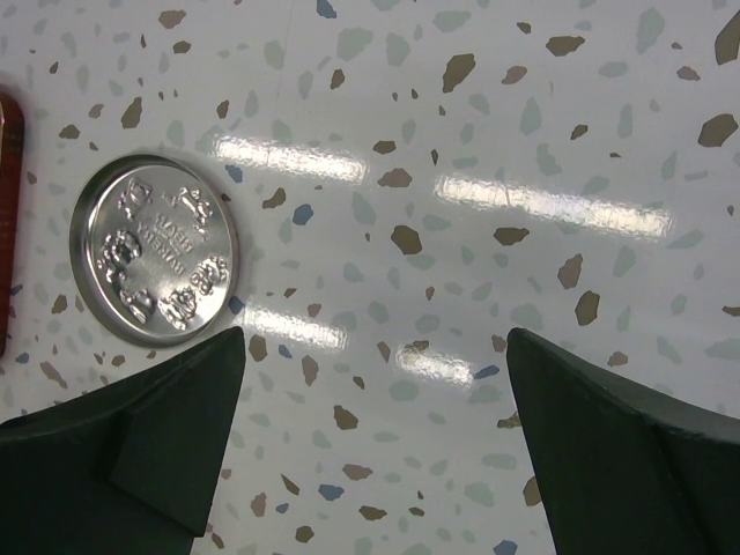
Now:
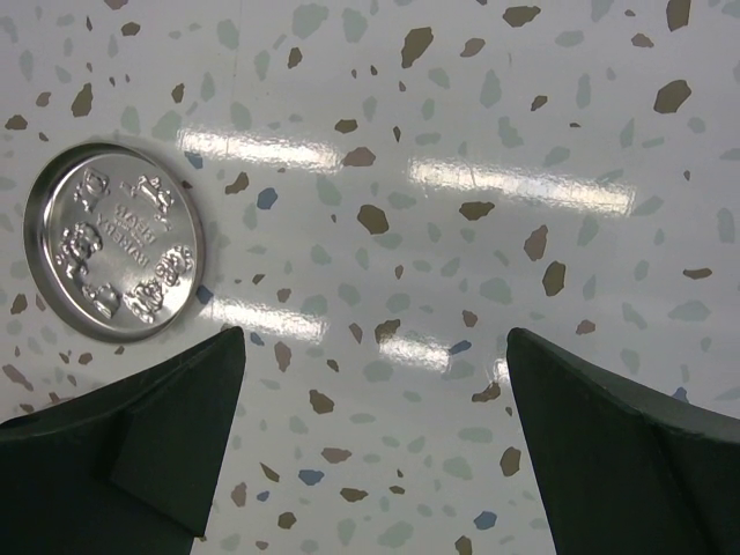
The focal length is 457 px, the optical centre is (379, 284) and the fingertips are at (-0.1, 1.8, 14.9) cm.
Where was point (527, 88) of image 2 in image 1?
[568, 117]
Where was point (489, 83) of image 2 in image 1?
[529, 111]
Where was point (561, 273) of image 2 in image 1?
[594, 303]
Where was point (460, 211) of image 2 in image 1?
[495, 235]
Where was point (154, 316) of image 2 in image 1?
[186, 323]
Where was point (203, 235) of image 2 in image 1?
[239, 246]
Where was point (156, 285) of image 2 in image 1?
[190, 293]
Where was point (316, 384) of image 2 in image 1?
[341, 400]
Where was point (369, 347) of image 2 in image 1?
[396, 366]
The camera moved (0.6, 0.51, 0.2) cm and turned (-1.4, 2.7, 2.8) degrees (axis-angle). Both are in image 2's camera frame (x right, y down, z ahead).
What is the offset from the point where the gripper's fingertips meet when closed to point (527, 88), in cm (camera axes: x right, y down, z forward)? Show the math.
In image 1: (568, 117)
Lens distortion: small
With the camera's turn undone = (568, 117) rotated by (1.4, -2.7, -2.8) degrees = (536, 99)
Shift in y = 99 − 88 = 11 px
Pixels from centre = 99 − 284 = -185 px
Depth = (focal length × move down − pixels from centre × move ahead) ÷ shift = (457 × 0.51 − (-185) × 0.2) ÷ 11 = (233.07 − (-37)) ÷ 11 = 270.07 ÷ 11 = 24.6 cm
Right of the camera ≈ 8.1 cm
Down from the camera ≈ -10.6 cm
Offset = (right, down, depth) − fingertips = (8.1, -10.6, 24.6) − (-0.1, 1.8, 14.9) = (8.2, -12.4, 9.7) cm
Between the fingers? no
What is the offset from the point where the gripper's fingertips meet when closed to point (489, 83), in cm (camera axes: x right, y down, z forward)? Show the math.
In image 1: (529, 111)
Lens distortion: small
With the camera's turn undone = (529, 111) rotated by (1.4, -2.7, -2.8) degrees = (498, 94)
Shift in y = 94 − 83 = 11 px
Pixels from centre = 94 − 284 = -190 px
Depth = (focal length × move down − pixels from centre × move ahead) ÷ shift = (457 × 0.51 − (-190) × 0.2) ÷ 11 = (233.07 − (-38)) ÷ 11 = 271.07 ÷ 11 = 24.6 cm
Right of the camera = (x − centre x) × depth ÷ focal length = (489 − 379) × 24.6 ÷ 457 = 5.9 cm
Down from the camera = (y − centre y) × depth ÷ focal length = (83 − 284) × 24.6 ÷ 457 = -10.8 cm
Offset = (right, down, depth) − fingertips = (5.9, -10.8, 24.6) − (-0.1, 1.8, 14.9) = (6.0, -12.6, 9.7) cm
Between the fingers? no
